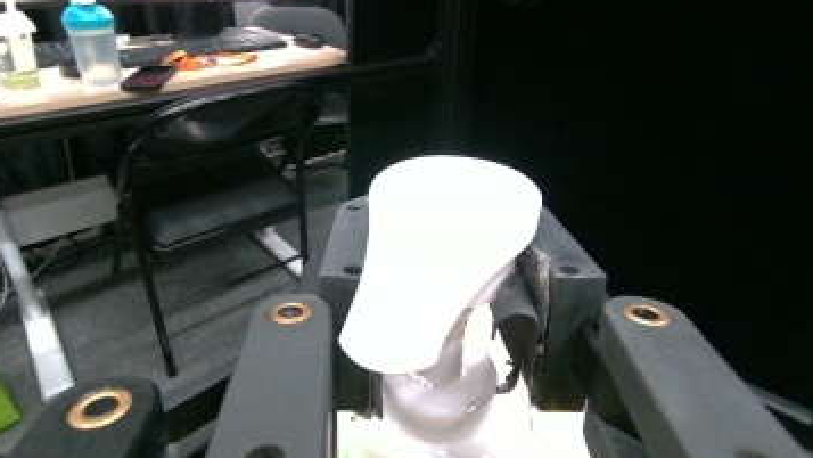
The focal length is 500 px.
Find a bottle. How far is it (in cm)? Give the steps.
Pixel: (85, 17)
Opposite edges: (84, 1), (98, 84)
Size in the image = √((98 − 84)² + (84 − 1)²) = 84 px
Physical size ≈ 15.8 cm
Distance from the camera = focal length × physical size / size in the image = 500 × 15.8 / 84 = 94.0 cm
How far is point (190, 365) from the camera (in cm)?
132.4
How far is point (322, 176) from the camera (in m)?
2.363
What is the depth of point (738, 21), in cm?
88.2
